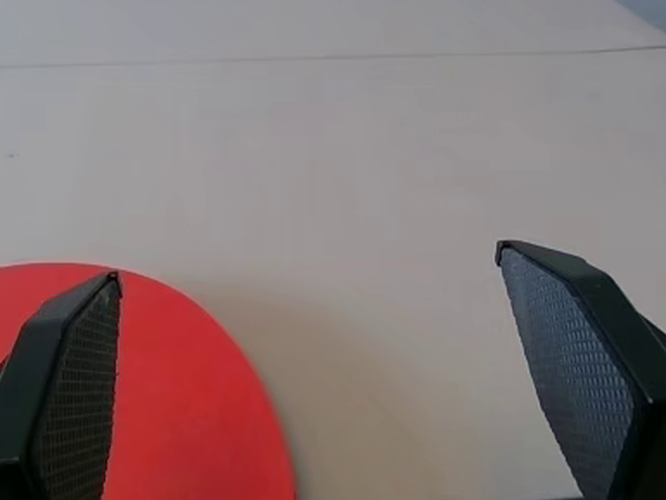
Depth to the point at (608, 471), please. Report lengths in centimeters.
Roughly 9.4 centimeters.
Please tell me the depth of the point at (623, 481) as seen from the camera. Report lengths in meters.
Roughly 0.092 meters.
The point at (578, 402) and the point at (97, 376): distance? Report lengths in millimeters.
Roughly 76 millimeters.
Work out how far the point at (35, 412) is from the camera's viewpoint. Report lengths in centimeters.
Roughly 8.4 centimeters.
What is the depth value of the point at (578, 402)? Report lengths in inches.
Roughly 4.1 inches.
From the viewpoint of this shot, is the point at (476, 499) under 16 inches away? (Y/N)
Y.
